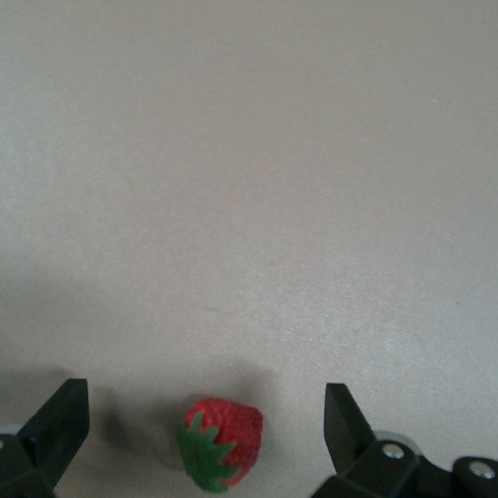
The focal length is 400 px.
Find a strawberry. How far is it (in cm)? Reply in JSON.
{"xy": [219, 438], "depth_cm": 14.5}
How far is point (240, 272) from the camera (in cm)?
17.6
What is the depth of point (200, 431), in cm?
14.5
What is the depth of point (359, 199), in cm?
19.3
